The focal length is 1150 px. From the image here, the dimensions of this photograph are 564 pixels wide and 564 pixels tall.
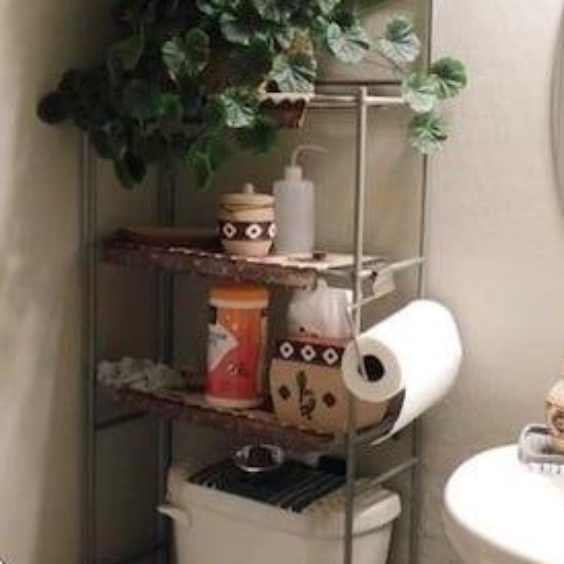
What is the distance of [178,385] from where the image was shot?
222cm

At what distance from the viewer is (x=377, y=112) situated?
6.94 ft

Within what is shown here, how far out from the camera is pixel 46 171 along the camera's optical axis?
213cm

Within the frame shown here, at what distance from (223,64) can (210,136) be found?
0.13 metres

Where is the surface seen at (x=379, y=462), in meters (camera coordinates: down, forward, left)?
(0.34, 2.20, -0.18)

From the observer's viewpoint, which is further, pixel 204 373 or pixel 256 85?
pixel 204 373

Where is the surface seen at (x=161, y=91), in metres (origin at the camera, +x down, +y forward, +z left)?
(-0.33, 1.97, 0.21)

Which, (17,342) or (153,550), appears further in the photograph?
(153,550)

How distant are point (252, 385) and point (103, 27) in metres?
0.75

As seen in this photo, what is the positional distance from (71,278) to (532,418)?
881mm

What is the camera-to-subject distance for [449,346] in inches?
77.0

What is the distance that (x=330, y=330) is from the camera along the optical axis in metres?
2.00

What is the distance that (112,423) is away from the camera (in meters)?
2.33

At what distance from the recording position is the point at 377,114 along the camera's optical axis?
2116 mm

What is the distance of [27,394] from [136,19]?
72 cm

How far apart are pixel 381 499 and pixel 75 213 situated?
0.78m

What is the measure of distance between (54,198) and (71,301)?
8.2 inches

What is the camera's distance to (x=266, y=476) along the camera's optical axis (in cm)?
217

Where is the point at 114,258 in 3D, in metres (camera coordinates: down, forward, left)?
(-0.04, 2.17, 0.32)

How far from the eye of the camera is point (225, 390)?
82.5 inches

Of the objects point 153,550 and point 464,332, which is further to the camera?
point 153,550
